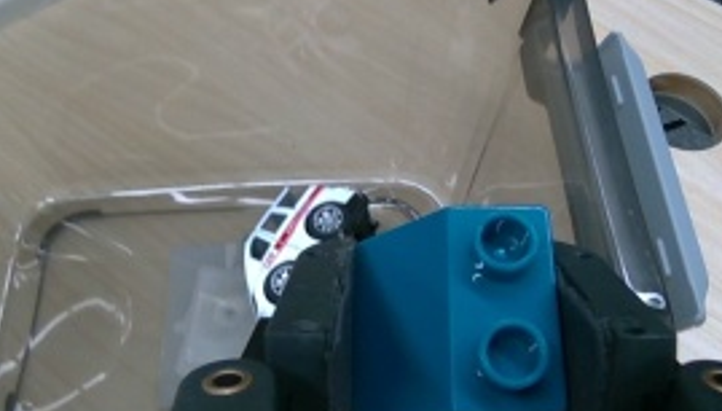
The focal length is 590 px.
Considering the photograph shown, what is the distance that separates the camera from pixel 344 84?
1.010ft

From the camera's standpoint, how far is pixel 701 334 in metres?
0.238

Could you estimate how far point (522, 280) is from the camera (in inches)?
3.25

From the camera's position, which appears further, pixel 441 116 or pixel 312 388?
pixel 441 116

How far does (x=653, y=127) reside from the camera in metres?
0.156

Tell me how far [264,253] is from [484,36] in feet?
0.357

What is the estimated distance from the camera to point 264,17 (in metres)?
0.333

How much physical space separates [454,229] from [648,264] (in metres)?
0.059

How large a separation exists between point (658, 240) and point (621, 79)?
0.051 meters

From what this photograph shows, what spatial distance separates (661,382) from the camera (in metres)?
0.068

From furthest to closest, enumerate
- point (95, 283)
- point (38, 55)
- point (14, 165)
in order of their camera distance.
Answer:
point (38, 55)
point (14, 165)
point (95, 283)

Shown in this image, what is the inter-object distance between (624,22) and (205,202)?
24.8 cm

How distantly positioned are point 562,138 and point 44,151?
0.820 ft

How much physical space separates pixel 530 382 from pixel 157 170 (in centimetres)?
24.4

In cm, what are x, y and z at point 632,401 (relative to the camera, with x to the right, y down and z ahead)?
(3.4, 2.4, 6.9)

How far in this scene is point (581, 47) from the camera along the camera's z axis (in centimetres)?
14.8

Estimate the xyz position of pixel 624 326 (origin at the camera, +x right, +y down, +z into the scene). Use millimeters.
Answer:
(33, 15, 70)

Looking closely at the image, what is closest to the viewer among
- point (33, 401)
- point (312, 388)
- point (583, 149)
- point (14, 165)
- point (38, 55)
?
point (312, 388)

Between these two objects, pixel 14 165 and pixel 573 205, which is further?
pixel 14 165

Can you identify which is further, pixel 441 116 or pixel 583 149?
pixel 441 116

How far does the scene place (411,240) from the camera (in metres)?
0.090

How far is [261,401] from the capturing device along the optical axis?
6.4 centimetres

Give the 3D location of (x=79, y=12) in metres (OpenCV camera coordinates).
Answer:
(-0.155, -0.106, 0.338)
